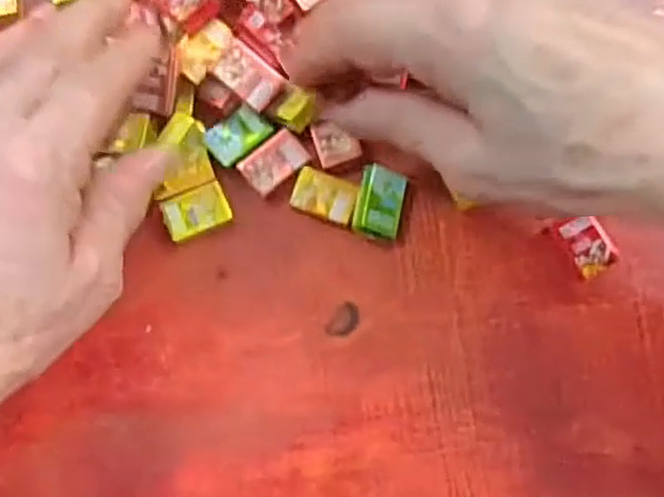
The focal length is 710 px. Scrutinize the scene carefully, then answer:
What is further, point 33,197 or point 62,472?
point 62,472

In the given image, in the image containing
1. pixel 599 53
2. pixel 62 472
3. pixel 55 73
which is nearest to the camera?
pixel 599 53

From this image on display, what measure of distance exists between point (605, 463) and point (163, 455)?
17.0cm

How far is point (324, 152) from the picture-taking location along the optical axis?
0.935 ft

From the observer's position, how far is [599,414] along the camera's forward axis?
27.5 cm

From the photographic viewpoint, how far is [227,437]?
271 mm

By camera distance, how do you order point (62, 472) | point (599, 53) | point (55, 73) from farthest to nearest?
point (62, 472), point (55, 73), point (599, 53)

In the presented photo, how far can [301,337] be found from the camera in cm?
28.0

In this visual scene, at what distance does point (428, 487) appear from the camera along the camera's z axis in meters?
0.267

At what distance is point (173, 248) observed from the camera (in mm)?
284

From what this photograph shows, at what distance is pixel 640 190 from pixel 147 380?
18.6cm

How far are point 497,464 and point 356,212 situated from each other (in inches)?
4.34

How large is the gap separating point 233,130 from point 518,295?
12.8 cm

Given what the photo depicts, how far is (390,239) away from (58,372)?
141 millimetres

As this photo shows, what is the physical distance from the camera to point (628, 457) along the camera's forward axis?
27.2 centimetres

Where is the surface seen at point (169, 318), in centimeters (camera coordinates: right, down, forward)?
(-6.5, 2.8, 27.9)

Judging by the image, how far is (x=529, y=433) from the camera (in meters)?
0.273

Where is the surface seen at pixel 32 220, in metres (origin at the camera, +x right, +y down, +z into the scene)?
(-0.088, -0.008, 0.207)

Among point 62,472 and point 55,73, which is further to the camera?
point 62,472

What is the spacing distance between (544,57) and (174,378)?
6.88 inches

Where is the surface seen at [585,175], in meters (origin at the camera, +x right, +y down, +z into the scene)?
(0.066, -0.018, 0.195)

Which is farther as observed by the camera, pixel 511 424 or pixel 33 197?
pixel 511 424

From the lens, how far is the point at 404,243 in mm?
284
